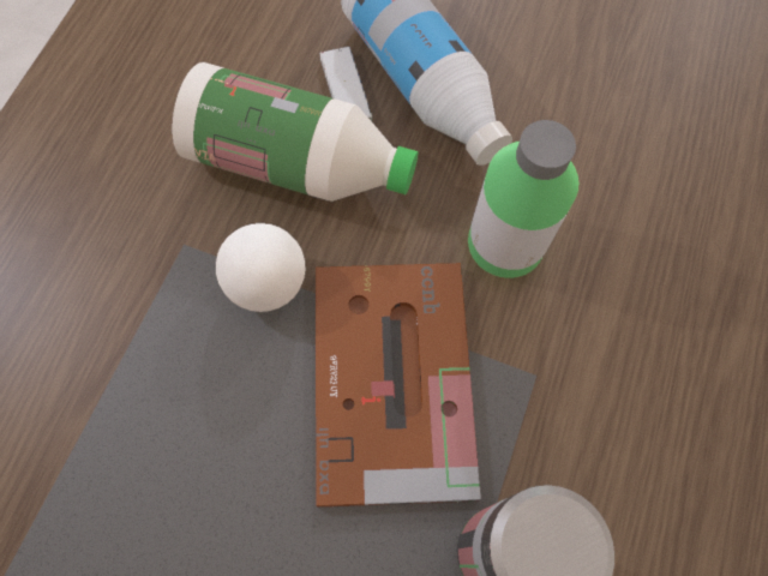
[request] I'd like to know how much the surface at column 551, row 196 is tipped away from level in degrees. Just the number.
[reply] 60
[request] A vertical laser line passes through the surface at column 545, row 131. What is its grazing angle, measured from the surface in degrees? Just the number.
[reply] 90
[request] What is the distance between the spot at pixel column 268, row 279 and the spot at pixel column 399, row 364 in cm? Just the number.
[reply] 10
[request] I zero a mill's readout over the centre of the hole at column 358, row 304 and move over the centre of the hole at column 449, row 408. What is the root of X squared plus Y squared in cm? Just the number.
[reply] 9
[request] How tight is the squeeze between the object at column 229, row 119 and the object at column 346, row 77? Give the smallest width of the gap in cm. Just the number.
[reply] 1
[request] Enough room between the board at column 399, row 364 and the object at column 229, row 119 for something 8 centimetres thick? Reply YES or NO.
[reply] NO
